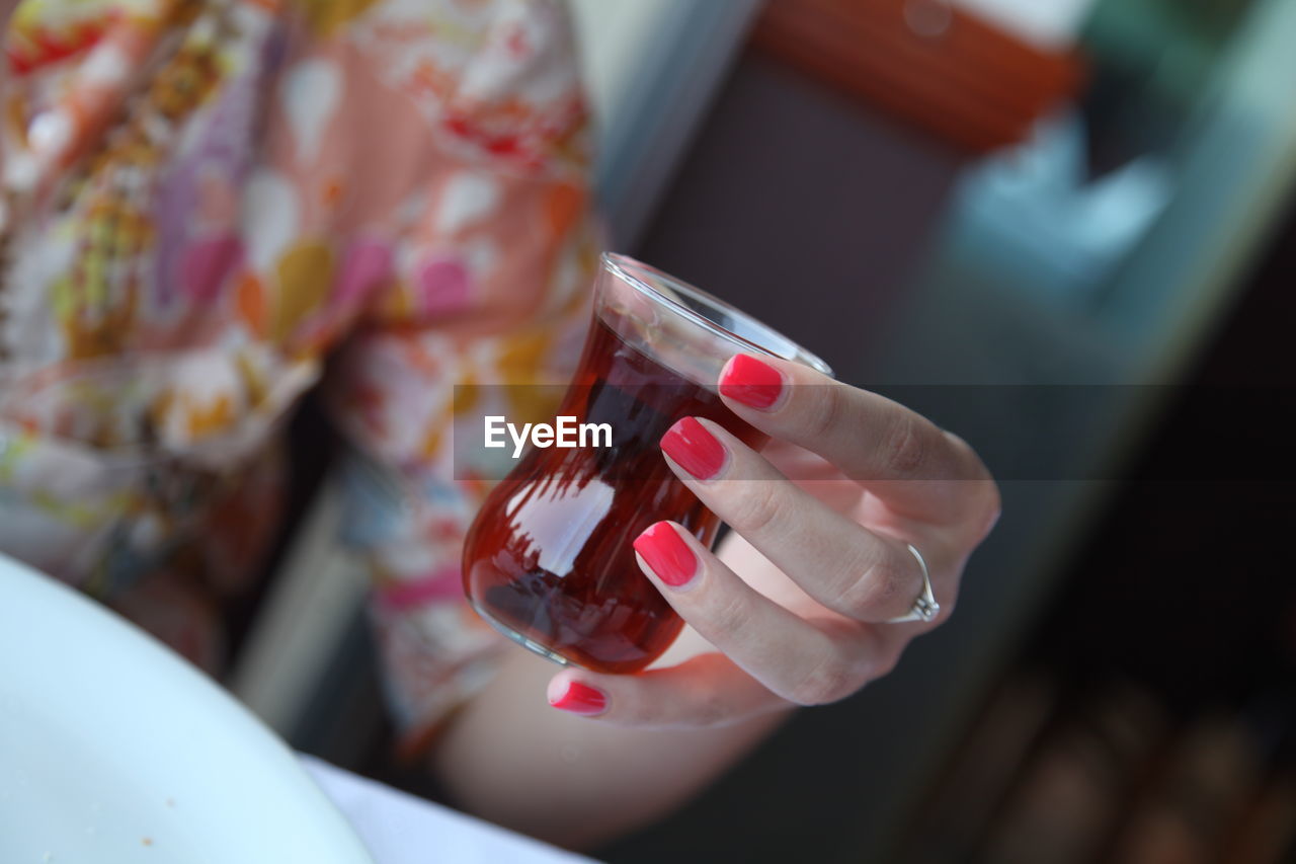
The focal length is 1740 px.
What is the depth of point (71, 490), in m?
0.557
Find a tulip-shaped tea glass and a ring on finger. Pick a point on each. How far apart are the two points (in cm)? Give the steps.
Tulip-shaped tea glass: at (616, 476), depth: about 36.6 cm
Ring on finger: at (923, 599), depth: about 38.5 cm
Difference across the image: about 7.3 cm
Depth difference = 38.5 - 36.6 = 1.9 cm
Distance = sqrt(difference across the image^2 + depth difference^2) = sqrt(7.3^2 + 1.9^2) = 7.5 cm
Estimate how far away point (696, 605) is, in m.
0.362
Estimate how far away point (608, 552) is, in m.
0.365
